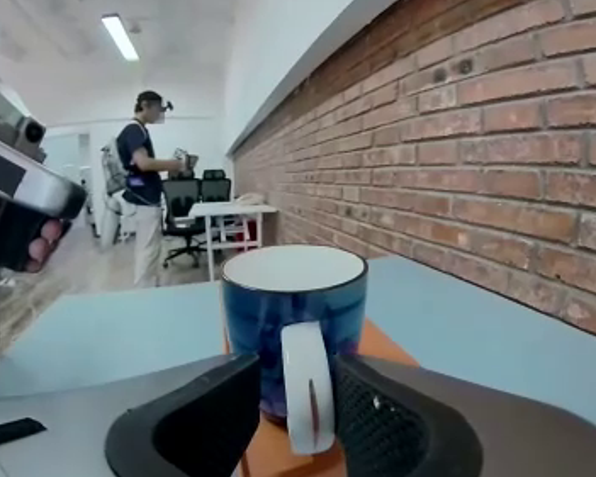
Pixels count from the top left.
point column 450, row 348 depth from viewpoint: 0.29 m
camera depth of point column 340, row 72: 0.83 m
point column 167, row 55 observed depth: 3.27 m
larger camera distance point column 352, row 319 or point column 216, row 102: Point column 216, row 102
